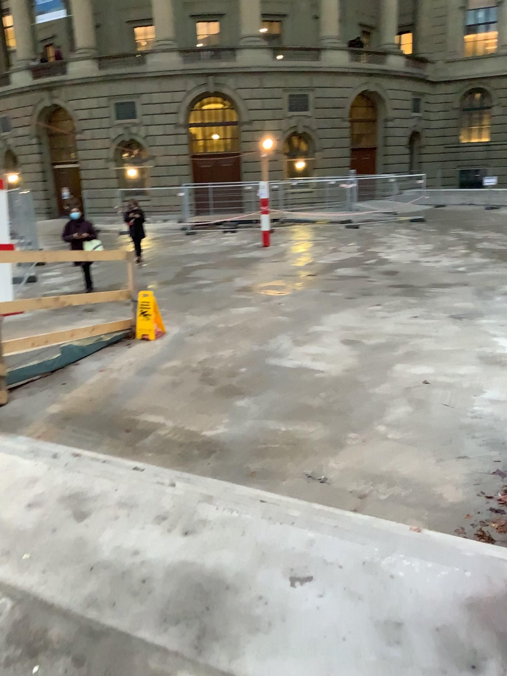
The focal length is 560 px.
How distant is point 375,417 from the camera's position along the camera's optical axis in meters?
4.91

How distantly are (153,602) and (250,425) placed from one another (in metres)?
3.09

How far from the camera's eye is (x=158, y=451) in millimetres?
4496

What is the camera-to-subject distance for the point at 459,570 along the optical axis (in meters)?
1.89

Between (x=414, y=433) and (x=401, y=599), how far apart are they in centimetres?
295

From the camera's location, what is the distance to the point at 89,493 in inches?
97.2

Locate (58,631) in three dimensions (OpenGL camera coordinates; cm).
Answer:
(-60, -92, -172)

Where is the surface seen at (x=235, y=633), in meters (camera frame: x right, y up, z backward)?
(-0.05, -0.91, -1.67)

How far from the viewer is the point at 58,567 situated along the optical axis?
78.6 inches

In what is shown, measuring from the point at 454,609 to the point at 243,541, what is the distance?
75cm

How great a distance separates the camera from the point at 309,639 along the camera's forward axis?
1.64 metres

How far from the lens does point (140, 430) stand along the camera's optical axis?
487 centimetres

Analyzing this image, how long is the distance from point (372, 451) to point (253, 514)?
2245 mm

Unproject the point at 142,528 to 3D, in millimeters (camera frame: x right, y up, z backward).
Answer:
(-435, -782, -2217)

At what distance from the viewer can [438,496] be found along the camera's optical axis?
373 cm

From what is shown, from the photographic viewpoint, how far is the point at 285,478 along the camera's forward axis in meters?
4.06

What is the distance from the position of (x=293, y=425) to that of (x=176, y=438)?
1.00 meters
